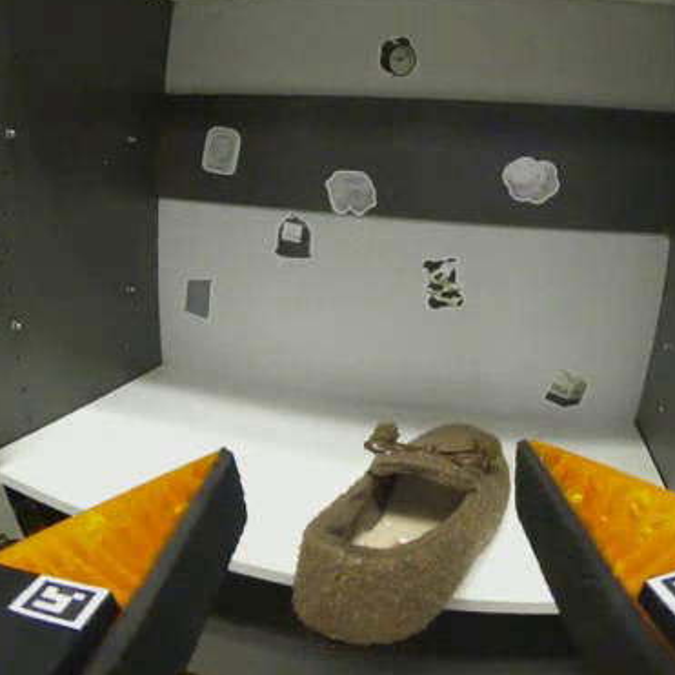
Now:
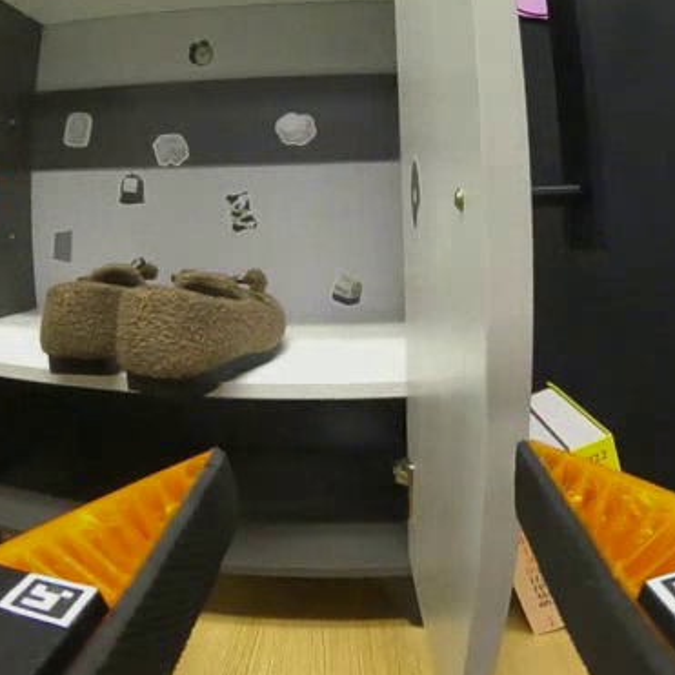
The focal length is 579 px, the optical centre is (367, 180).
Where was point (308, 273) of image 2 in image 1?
[521, 367]
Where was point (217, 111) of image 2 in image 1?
[419, 144]
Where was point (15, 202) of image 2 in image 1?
[134, 240]
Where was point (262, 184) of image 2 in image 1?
[476, 250]
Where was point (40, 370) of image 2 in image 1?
hidden
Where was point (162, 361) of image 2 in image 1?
[365, 632]
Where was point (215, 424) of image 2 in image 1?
hidden
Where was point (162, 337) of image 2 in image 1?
[370, 611]
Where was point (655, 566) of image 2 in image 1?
on the gripper
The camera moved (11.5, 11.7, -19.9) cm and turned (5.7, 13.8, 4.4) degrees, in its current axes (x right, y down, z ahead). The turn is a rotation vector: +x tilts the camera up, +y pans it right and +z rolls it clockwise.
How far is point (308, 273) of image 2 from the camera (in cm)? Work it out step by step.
Match in image 1: (521, 367)
Lens distortion: too large to triangulate
Depth by eye ≈ 72.7 cm
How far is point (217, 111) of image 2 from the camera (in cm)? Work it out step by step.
Match in image 1: (419, 144)
Lens distortion: too large to triangulate
Depth by eye ≈ 73.9 cm
